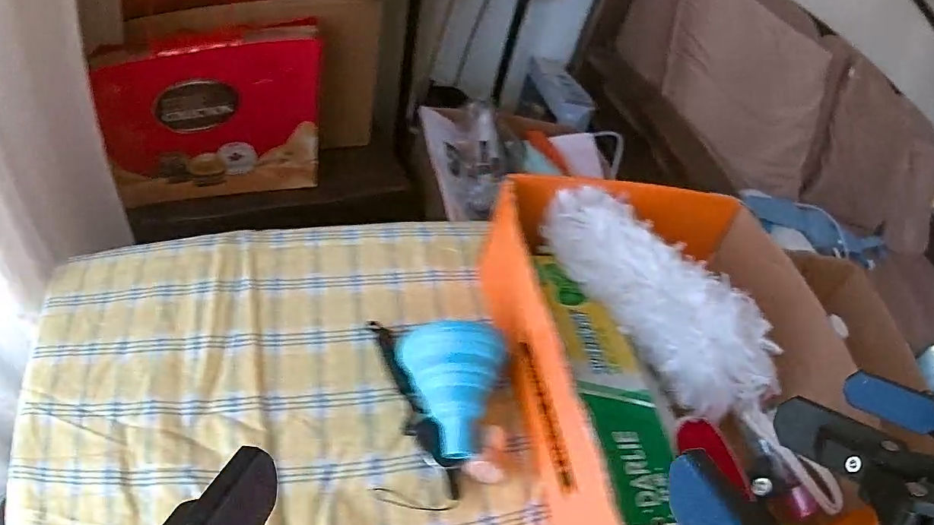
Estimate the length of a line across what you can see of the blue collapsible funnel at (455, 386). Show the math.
Real size ≈ 5.1 cm
Edge pixels: (421, 403), (502, 365)
Size in the image = sqrt((502 - 421)^2 + (403 - 365)^2) = 89 px
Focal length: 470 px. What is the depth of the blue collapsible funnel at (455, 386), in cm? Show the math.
Depth = focal length * real size / size in the image = 470 * 5.1 / 89 = 26.9 cm
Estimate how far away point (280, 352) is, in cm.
29.2
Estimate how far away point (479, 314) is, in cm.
34.5
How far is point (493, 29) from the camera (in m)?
0.893
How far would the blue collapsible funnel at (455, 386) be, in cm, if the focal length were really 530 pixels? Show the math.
Depth = focal length * real size / size in the image = 530 * 5.1 / 89 = 30.4 cm
